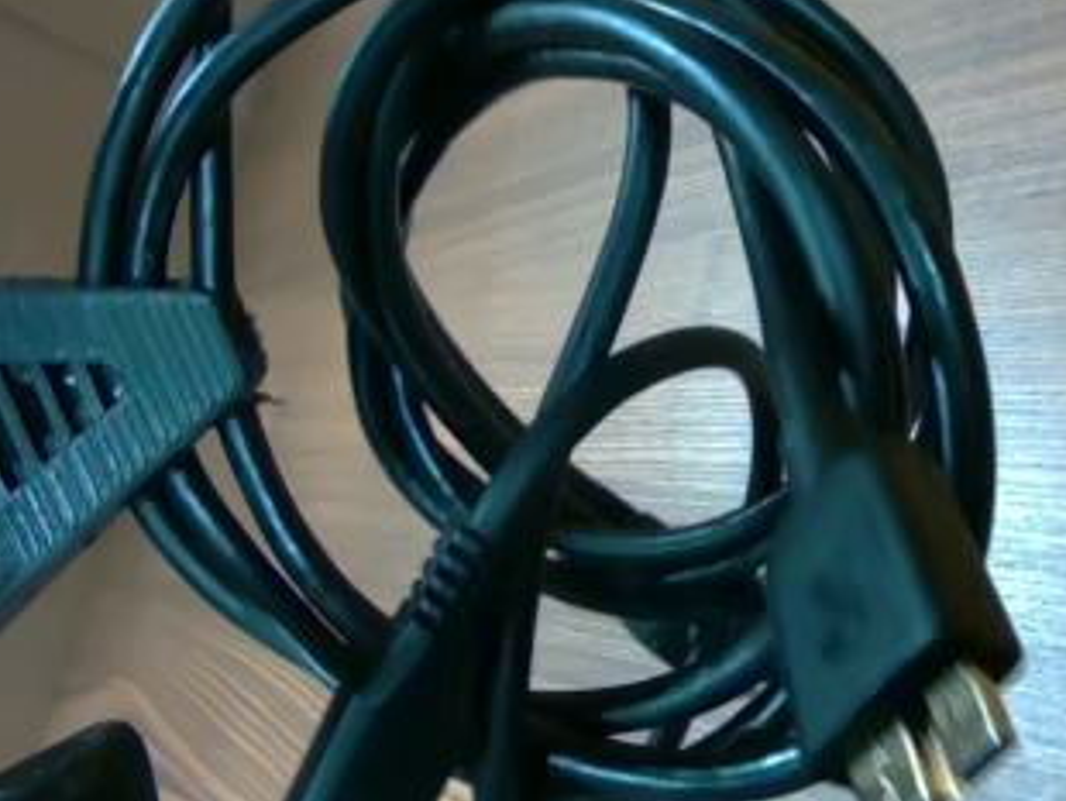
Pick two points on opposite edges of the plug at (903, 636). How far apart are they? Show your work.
Real size ~ 1.9 cm
Opposite edges: (786, 683), (997, 599)
Size in pixels = sqrt((997 - 786)**2 + (683 - 599)**2) = 227 px
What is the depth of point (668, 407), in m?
0.436
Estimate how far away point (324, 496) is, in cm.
62.0
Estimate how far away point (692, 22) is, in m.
0.121
